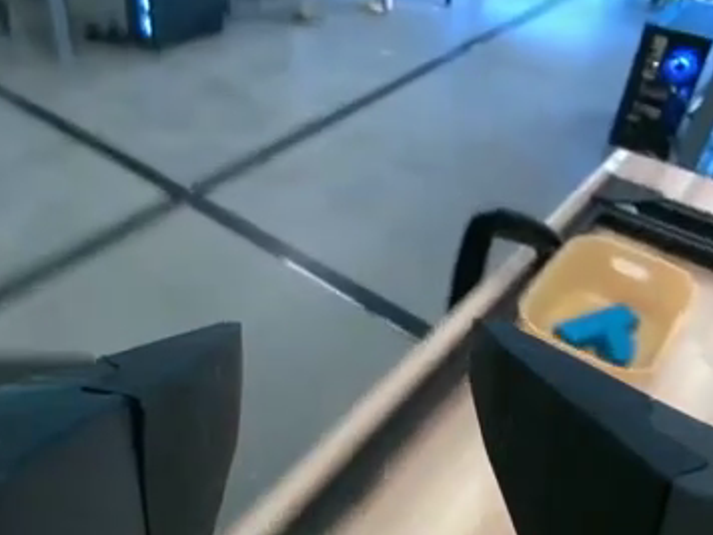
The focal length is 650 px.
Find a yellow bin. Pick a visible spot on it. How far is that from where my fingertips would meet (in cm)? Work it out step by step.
Where the fingertips would meet: pixel (355, 350), depth ≈ 11.0 cm
Yellow bin: pixel (601, 271), depth ≈ 58.6 cm
Forward = object depth - fingertip depth = 58.6 - 11.0 = 47.6 cm
Right of the fingertips ≈ 26.8 cm
Down from the fingertips ≈ 1.2 cm
Total distance = √(forward² + right² + down²) = √(47.6² + 26.8² + 1.2²) = 54.6 cm
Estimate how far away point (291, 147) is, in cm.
252.4
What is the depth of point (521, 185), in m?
2.314
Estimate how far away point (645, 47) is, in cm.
240.4
